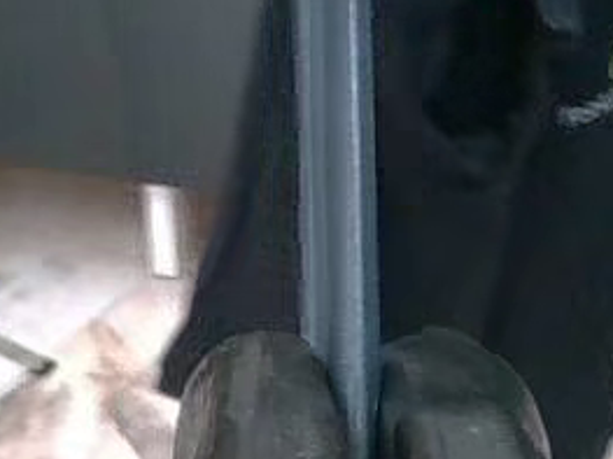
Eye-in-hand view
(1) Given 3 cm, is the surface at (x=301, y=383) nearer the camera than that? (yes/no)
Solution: No
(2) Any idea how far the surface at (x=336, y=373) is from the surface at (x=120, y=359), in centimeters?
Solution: 118.5 cm
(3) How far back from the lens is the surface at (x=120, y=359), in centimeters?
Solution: 123.0 cm
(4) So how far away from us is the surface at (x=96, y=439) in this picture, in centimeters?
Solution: 111.6 cm
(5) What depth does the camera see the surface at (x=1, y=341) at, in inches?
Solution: 43.7 in
